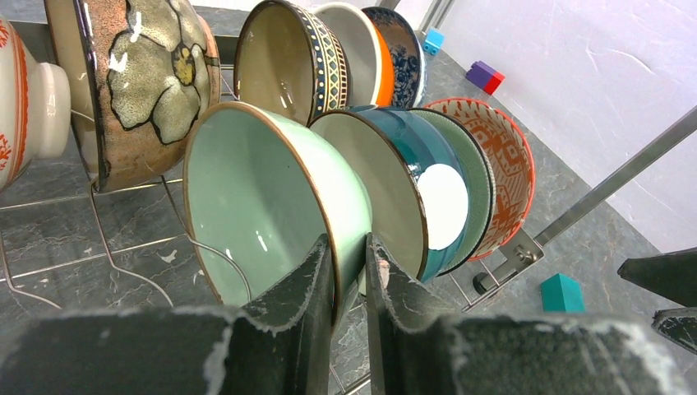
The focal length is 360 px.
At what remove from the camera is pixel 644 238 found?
0.53 metres

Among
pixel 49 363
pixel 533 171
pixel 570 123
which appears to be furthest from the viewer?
pixel 570 123

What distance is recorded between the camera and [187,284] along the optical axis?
0.23 m

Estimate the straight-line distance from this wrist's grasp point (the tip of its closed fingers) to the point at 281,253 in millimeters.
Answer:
71

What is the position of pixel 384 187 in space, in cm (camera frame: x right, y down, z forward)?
(1.5, -0.5, 17.1)

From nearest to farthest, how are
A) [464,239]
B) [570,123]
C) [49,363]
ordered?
1. [49,363]
2. [464,239]
3. [570,123]

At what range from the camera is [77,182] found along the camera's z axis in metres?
0.25

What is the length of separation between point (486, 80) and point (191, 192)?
59.9 cm

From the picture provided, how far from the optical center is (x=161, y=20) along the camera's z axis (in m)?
0.16

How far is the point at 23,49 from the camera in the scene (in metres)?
0.16

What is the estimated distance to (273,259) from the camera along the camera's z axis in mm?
206

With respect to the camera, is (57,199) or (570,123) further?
(570,123)

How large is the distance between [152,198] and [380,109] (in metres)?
0.18

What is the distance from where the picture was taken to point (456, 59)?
0.74 meters

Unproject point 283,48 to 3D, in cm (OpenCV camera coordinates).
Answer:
(-5.5, -11.8, 27.9)

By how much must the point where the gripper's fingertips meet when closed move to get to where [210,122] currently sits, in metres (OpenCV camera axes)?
(-0.065, -0.054, 0.018)

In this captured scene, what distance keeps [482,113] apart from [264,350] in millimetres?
231

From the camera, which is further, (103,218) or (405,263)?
(103,218)

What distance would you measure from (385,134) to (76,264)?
0.664 ft

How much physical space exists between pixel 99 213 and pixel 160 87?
5.24 inches

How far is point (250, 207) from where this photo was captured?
20.4 cm

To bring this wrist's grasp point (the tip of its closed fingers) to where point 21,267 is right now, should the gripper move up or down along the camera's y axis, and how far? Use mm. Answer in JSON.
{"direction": "down", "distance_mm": 21}

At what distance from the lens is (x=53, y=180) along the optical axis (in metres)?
0.24

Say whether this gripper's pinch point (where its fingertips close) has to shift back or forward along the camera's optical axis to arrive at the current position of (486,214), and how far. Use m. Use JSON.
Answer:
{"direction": "forward", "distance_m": 0.055}

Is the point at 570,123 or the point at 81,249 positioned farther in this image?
the point at 570,123

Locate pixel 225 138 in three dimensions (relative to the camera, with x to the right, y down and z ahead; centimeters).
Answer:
(-6.5, -3.0, 18.0)

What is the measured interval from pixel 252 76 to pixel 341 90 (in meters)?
0.10
